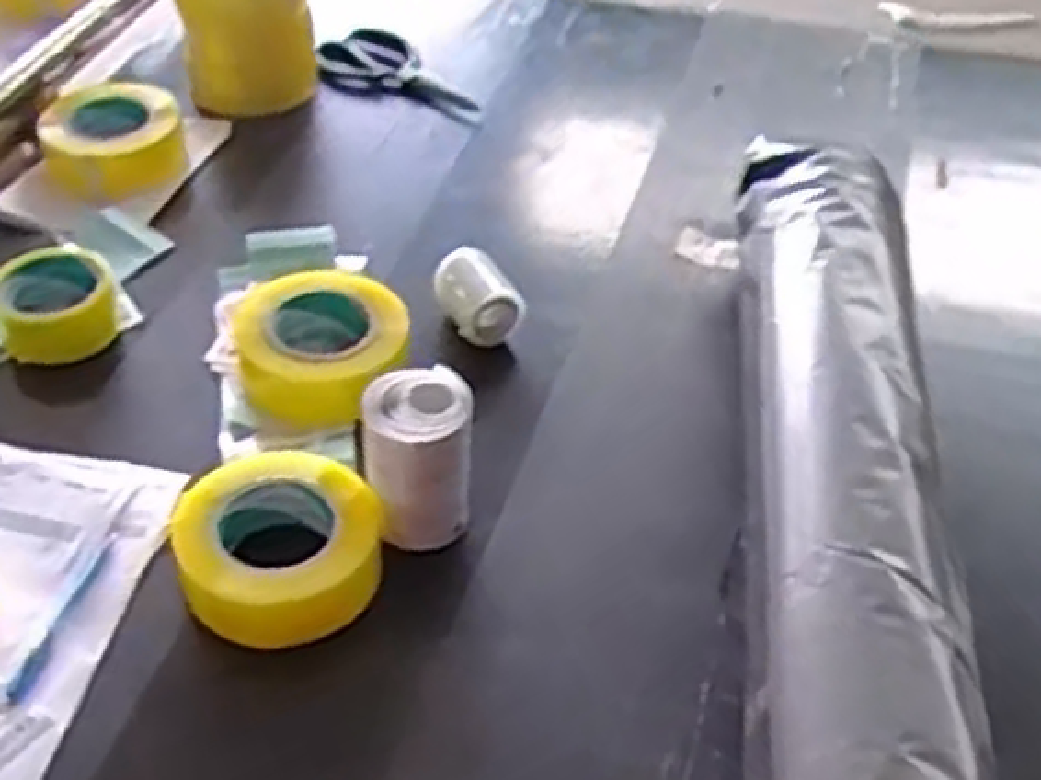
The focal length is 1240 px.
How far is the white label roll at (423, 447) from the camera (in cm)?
82.2
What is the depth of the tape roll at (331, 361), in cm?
95.0
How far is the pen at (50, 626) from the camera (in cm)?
79.8
